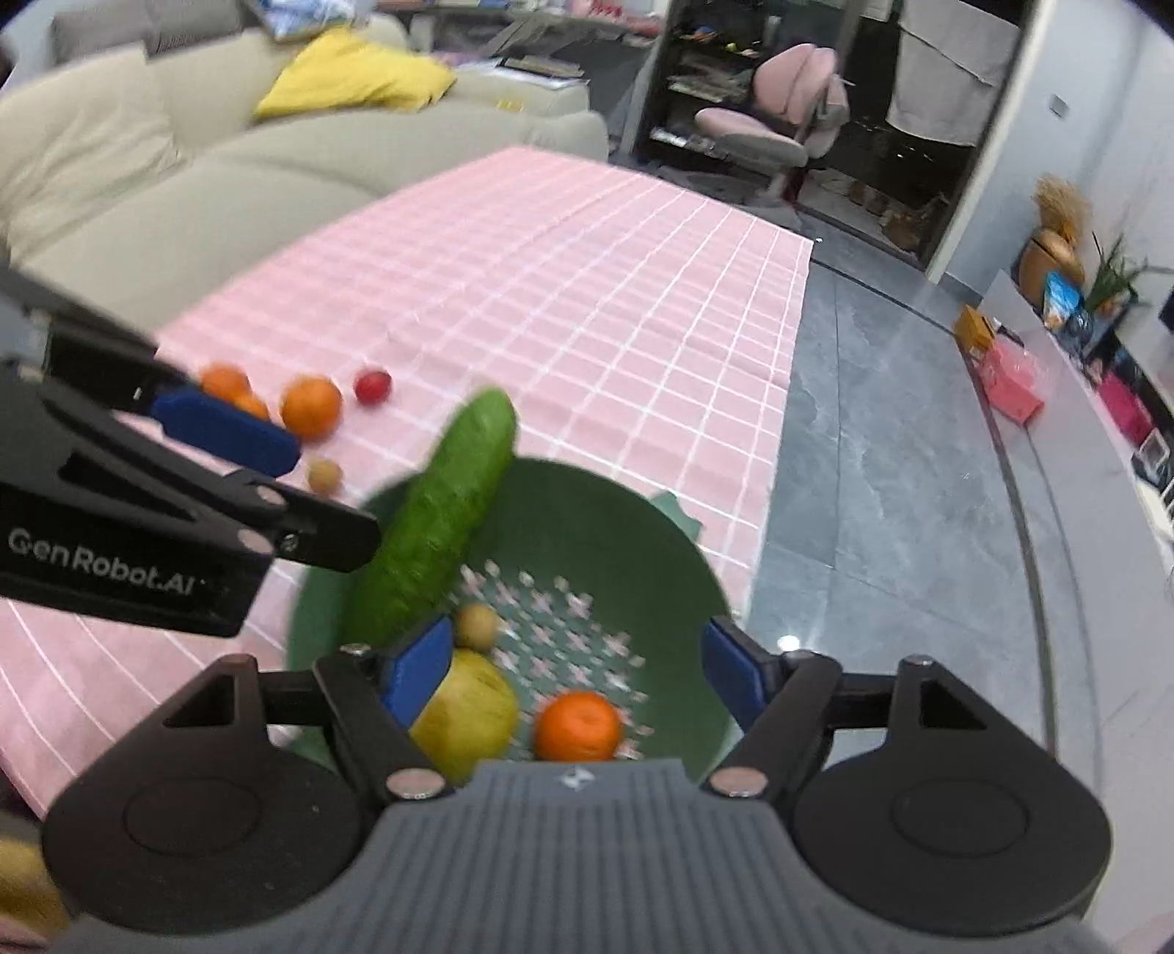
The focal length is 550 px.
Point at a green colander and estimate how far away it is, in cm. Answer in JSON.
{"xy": [601, 588], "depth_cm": 30.9}
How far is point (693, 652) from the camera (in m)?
0.257
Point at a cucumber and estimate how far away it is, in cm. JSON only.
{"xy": [413, 568], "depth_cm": 22.7}
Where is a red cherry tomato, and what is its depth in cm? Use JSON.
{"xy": [373, 385], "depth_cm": 38.4}
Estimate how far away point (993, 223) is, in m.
1.848
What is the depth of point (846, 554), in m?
0.944
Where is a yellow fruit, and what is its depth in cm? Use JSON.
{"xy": [467, 723], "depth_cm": 21.2}
